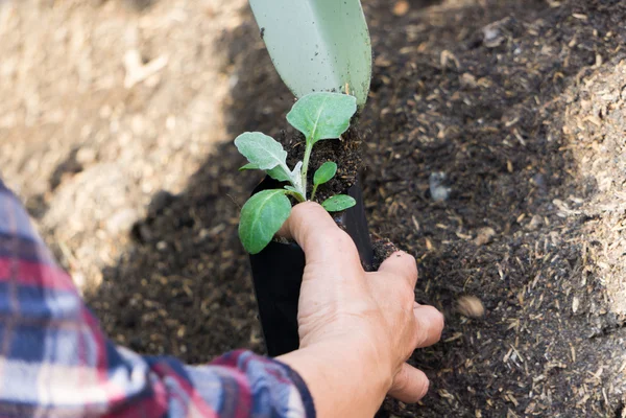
Say the depth of the black plastic nursery pot at <290, 272>. (in mm)
Answer: about 624 mm
From the camera, how far is the green leaf at <322, 115> in mm?
Answer: about 625 mm
Distance of point <77, 354> from the lens in mm?
Answer: about 434 mm
